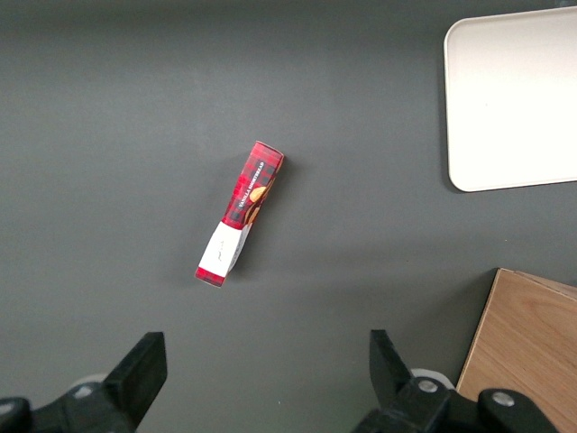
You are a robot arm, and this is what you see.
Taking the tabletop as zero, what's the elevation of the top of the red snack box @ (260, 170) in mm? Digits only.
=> 109
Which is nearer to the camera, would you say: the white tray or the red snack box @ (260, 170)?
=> red snack box
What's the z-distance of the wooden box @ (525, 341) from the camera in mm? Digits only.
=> 501
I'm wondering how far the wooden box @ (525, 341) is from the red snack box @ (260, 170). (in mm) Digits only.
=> 450
